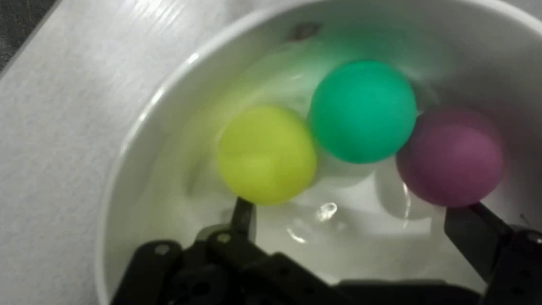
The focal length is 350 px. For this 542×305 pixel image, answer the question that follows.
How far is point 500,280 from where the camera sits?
3.38 inches

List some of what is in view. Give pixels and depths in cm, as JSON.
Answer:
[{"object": "pinkish-purple ball", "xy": [450, 157], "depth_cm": 13.0}, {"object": "green ball", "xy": [364, 112], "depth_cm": 12.4}, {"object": "white bowl", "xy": [131, 145], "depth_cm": 10.8}, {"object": "yellow ball", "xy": [266, 153], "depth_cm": 13.7}]

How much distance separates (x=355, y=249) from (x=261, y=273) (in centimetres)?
10.6

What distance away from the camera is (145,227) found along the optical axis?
13.2 cm

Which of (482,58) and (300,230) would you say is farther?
(300,230)

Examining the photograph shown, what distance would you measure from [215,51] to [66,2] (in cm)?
11.1

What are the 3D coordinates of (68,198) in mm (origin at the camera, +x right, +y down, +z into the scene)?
(-107, 25, 190)

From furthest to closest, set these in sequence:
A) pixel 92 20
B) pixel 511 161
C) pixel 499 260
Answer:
pixel 92 20, pixel 511 161, pixel 499 260

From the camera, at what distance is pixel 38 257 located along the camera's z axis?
199 mm

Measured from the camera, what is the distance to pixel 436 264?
0.17m

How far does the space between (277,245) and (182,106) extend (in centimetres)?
9.6

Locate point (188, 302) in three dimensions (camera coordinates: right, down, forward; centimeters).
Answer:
(-2.7, 4.9, 11.5)

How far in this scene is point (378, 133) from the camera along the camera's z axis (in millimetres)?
126

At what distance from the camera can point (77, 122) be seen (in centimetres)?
18.0

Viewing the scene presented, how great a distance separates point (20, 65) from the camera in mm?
174

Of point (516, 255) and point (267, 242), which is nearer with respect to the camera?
point (516, 255)

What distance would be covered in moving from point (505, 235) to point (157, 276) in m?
0.11

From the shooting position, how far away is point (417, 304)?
87mm
